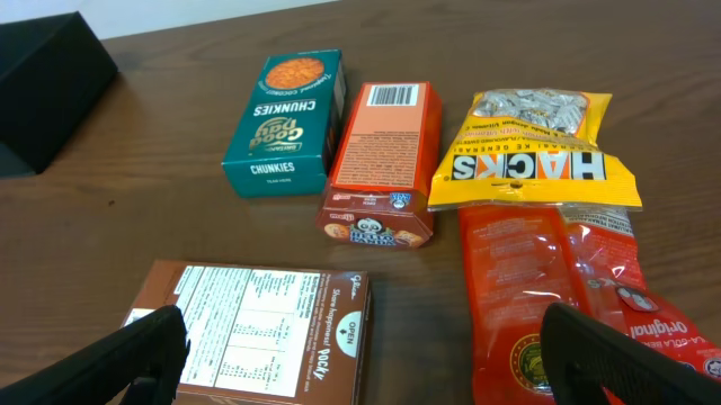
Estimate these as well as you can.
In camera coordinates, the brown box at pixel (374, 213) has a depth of 0.232 m.
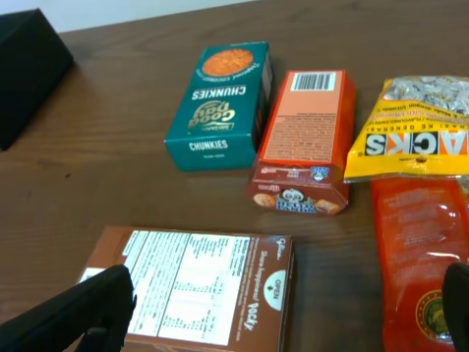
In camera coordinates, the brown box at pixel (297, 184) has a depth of 0.232 m.
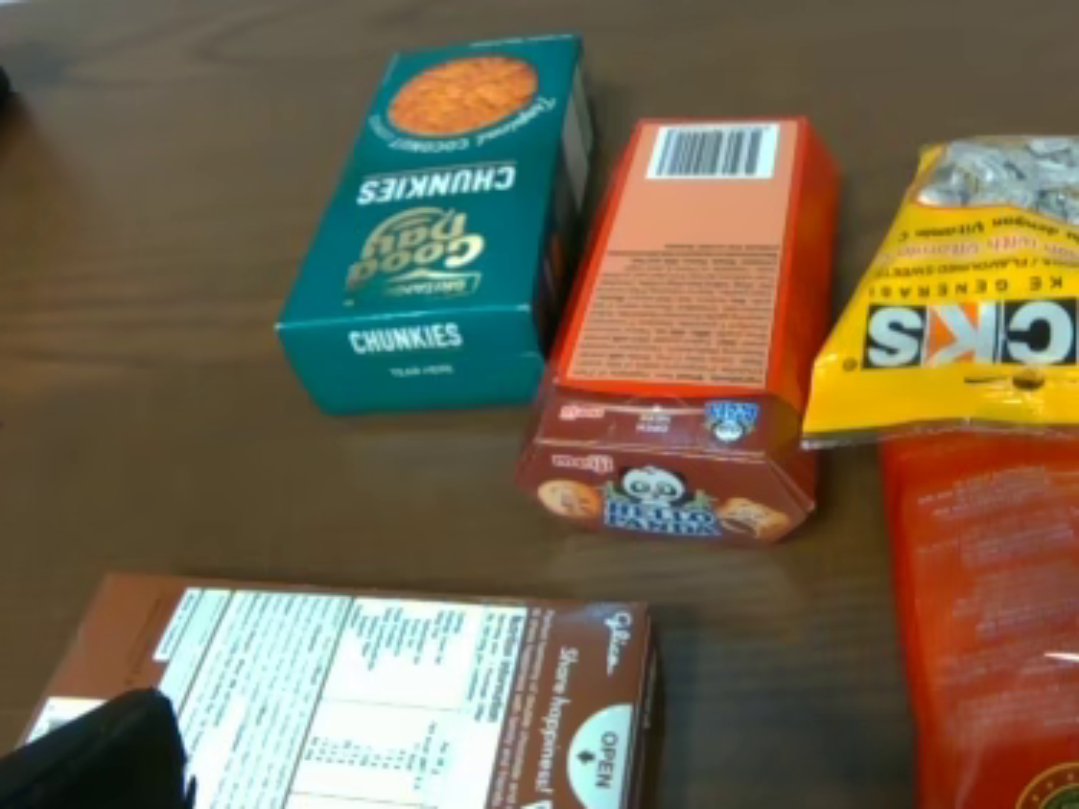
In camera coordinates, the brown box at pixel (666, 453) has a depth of 0.232 m.
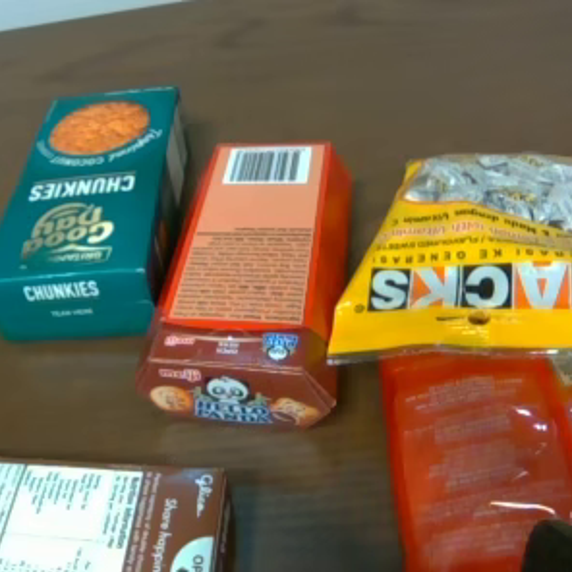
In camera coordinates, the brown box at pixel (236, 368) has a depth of 0.232 m.
